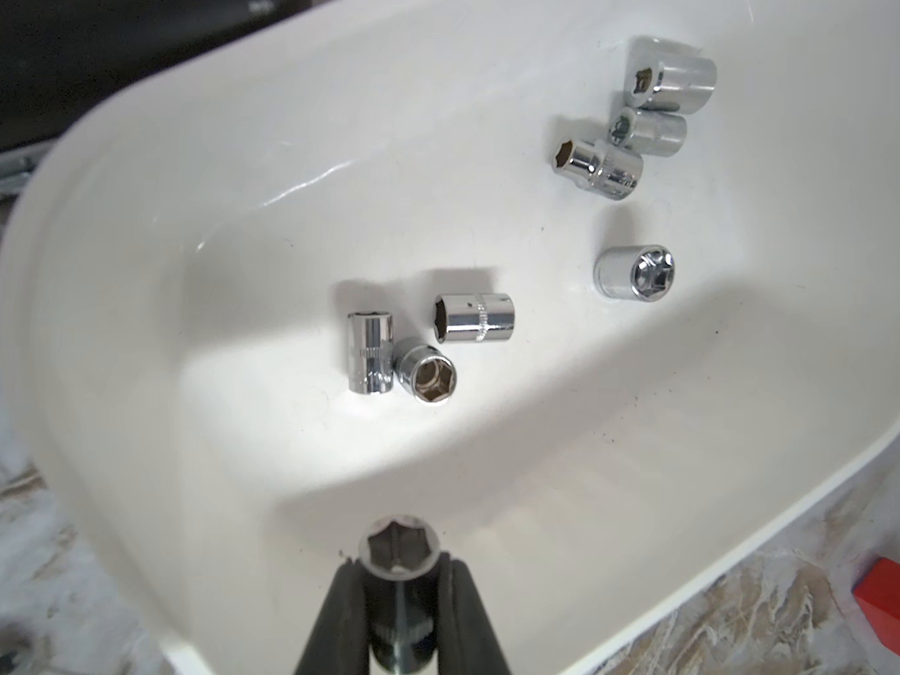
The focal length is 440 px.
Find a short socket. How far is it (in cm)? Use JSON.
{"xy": [473, 315], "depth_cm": 15.1}
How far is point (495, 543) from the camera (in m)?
0.16
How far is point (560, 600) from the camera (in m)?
0.14
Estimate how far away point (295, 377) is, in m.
0.15
